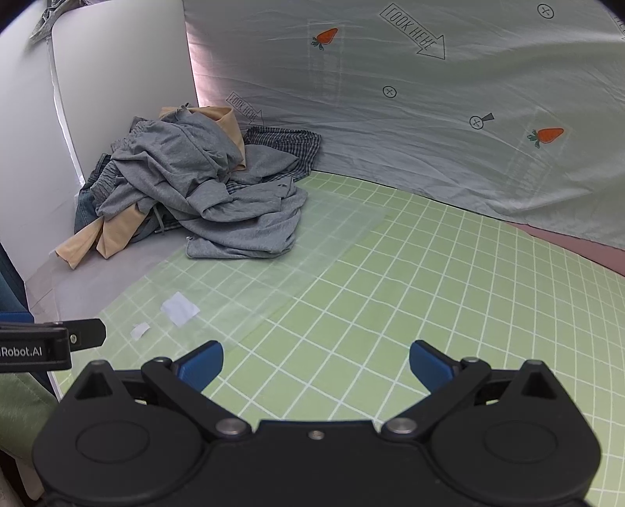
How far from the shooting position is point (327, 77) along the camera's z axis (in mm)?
527

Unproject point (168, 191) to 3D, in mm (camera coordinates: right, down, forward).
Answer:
(-261, -137, 444)

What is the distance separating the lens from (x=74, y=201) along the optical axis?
0.493 m

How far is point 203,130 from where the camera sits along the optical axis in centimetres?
52.1

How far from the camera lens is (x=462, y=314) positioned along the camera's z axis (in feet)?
1.081

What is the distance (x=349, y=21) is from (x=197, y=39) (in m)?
0.444

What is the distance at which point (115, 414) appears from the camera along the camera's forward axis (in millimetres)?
49

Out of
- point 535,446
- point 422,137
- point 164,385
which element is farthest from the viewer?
point 422,137

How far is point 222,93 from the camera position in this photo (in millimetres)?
667

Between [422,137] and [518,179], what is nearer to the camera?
[518,179]

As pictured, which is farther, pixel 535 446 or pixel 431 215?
pixel 431 215

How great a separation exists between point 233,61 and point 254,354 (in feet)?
2.297

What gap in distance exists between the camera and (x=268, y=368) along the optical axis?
290mm

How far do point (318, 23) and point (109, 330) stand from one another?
2.134ft

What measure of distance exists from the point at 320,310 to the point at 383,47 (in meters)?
0.484

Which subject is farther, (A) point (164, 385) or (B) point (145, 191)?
(B) point (145, 191)

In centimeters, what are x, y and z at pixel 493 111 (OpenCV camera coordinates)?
(30.8, -28.1, 38.9)

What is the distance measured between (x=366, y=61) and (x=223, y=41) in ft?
1.254

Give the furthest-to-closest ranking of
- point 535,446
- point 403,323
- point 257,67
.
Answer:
point 257,67
point 403,323
point 535,446

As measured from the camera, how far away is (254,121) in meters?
0.704

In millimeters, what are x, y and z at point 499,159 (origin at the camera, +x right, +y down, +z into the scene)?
(332, -205, 433)

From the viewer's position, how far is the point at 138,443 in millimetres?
43

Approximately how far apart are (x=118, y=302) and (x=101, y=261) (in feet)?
0.501
